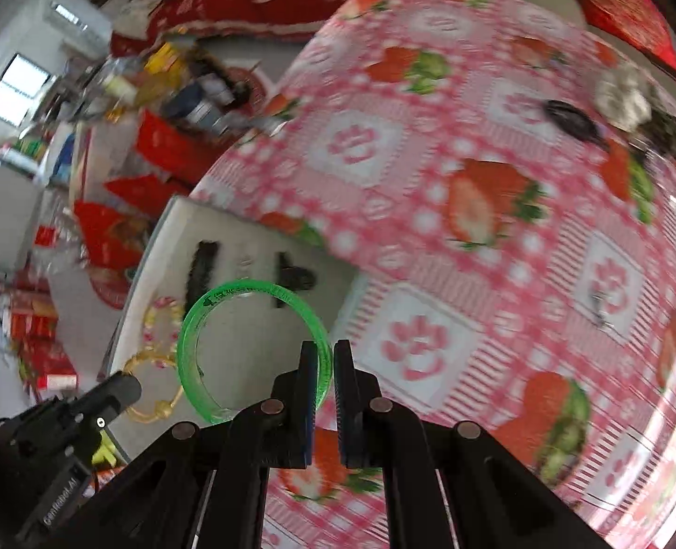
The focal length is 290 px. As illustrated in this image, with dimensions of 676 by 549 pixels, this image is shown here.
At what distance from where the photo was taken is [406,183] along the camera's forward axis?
0.706 ft

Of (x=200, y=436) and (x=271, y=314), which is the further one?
(x=271, y=314)

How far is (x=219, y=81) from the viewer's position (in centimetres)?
48.5

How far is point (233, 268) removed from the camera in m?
0.24

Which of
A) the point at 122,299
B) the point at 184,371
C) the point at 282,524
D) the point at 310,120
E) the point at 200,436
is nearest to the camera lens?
the point at 200,436

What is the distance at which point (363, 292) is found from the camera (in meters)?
0.21

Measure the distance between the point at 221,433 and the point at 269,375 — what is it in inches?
5.96

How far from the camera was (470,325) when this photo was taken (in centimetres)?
18.2

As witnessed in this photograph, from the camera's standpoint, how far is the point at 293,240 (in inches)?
7.99

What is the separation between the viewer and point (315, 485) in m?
0.19

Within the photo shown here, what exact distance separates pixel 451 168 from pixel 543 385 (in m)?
0.18

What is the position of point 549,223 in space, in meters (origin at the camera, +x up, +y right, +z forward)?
(0.040, 0.165, 0.176)

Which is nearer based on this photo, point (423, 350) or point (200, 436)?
point (200, 436)

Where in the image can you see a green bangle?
(219, 347)

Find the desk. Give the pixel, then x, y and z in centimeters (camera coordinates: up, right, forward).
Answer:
(470, 287), at (-0.9, 9.4, 18.7)

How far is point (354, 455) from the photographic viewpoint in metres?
0.06

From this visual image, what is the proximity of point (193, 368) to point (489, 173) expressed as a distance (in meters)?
0.24

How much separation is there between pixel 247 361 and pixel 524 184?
26.7cm

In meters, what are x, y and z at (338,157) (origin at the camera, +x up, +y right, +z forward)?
(0.103, 0.001, 0.237)
